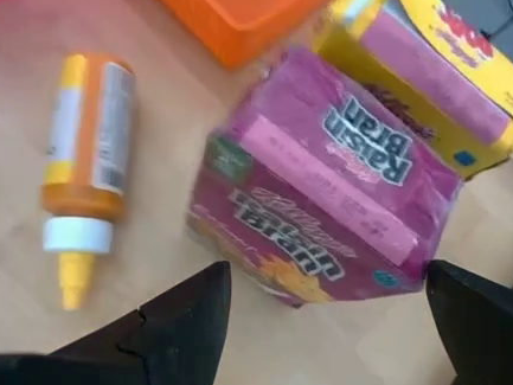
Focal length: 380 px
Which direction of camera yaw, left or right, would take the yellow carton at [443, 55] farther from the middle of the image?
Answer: left
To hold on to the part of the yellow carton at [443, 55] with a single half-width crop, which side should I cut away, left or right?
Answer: left
